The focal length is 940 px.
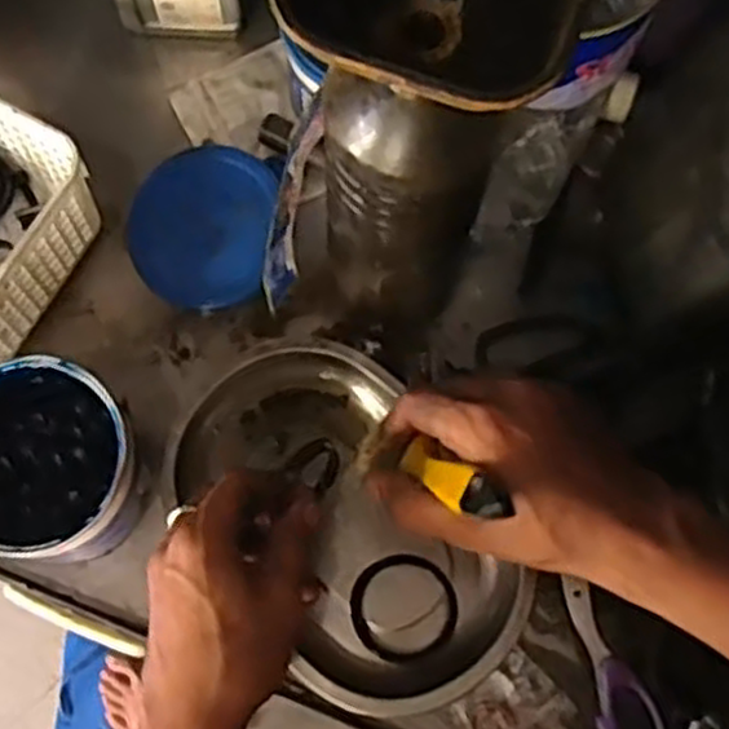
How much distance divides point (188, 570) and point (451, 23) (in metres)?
0.261

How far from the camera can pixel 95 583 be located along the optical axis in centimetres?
54.3

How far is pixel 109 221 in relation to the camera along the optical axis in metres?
0.598

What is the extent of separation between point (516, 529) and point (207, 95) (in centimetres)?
35.3

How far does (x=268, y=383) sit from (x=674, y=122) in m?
0.268

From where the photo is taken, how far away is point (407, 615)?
53.8 centimetres

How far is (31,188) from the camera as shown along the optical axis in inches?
23.16

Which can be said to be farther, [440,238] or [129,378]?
[129,378]

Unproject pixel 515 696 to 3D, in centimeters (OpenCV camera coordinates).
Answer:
(8.2, 18.3, 52.6)

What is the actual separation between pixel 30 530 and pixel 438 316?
0.891 ft

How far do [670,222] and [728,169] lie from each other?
55 millimetres

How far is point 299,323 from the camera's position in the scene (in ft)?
1.946

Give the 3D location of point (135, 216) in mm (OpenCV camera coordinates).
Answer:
(-148, -95, 595)

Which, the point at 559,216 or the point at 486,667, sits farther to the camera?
the point at 559,216

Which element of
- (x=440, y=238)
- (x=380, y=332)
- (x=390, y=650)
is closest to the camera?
(x=440, y=238)

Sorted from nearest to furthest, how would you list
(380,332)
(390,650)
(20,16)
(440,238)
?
(440,238)
(390,650)
(380,332)
(20,16)

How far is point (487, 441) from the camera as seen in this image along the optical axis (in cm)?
44.0

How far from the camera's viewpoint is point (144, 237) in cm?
59.1

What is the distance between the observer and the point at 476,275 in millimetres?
601

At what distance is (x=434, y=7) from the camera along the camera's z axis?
0.337 metres

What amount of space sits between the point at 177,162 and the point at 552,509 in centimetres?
32.9

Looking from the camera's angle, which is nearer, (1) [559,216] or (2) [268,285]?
(2) [268,285]

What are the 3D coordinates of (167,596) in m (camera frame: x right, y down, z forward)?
(-0.092, 0.109, 0.434)
